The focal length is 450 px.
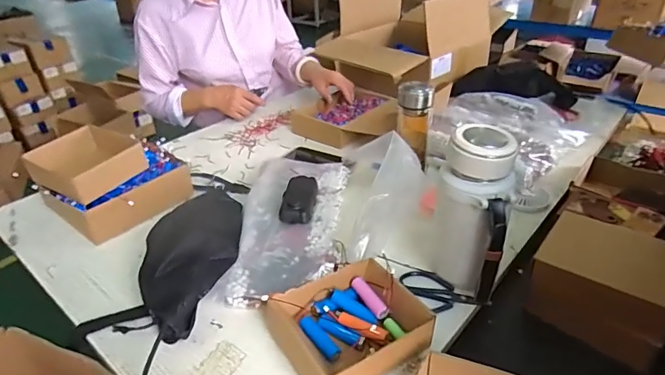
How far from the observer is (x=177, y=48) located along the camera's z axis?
1171 mm

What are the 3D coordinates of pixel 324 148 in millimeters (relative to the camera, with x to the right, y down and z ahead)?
(-19, -90, 1038)

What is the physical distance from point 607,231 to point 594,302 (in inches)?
4.86

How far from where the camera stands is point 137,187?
2.592 ft

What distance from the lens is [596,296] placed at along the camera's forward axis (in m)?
0.553

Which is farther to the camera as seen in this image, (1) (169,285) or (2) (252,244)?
(2) (252,244)

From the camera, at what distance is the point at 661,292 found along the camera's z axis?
1.729 ft

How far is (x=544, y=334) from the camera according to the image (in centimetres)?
66.0

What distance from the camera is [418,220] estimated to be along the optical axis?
0.720 meters

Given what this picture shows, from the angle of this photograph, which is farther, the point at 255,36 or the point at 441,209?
the point at 255,36

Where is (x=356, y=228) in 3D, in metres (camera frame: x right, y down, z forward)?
(0.031, 0.053, 0.584)

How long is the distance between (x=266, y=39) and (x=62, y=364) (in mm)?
897

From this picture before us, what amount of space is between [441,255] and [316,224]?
194 millimetres

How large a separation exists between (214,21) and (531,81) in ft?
2.760

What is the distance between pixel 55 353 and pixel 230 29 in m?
0.841

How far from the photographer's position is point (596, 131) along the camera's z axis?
3.351ft

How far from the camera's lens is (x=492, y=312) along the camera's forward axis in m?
0.712

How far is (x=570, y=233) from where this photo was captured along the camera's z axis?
2.038ft

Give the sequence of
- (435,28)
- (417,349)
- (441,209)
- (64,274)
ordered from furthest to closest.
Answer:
(435,28) → (64,274) → (441,209) → (417,349)

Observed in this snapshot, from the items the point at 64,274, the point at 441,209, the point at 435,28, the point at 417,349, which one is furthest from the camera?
the point at 435,28

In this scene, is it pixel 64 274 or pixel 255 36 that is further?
pixel 255 36

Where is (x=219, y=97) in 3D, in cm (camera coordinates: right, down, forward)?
(-28.9, -23.1, 115.4)

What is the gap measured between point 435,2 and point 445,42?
11.4 cm
